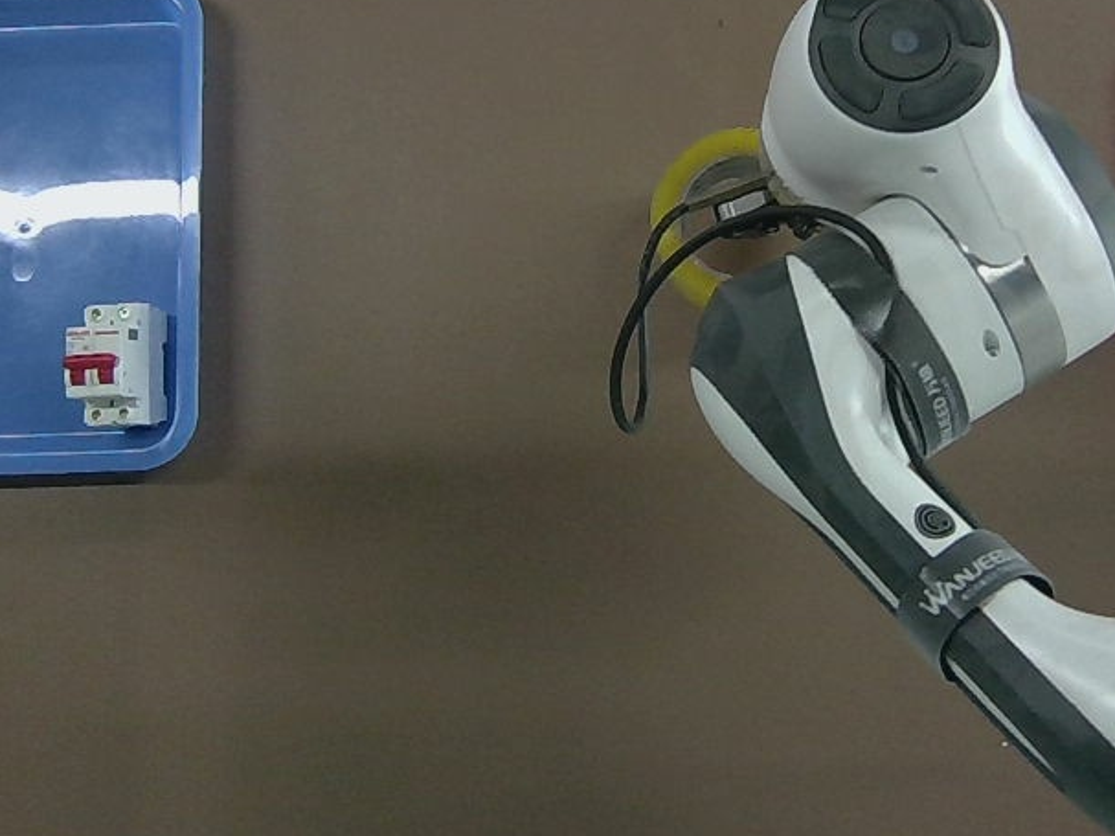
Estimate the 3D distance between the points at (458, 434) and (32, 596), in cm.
29.7
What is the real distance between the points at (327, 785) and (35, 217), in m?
0.427
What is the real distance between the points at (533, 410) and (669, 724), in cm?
22.5
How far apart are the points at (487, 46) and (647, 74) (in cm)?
11.4
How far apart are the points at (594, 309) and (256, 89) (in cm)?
28.3
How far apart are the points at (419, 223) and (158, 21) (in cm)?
22.6
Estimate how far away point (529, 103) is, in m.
0.877
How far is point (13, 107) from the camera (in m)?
0.875
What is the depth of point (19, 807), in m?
0.811
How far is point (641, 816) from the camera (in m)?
0.818
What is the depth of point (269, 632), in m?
0.837
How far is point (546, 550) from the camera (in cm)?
84.1
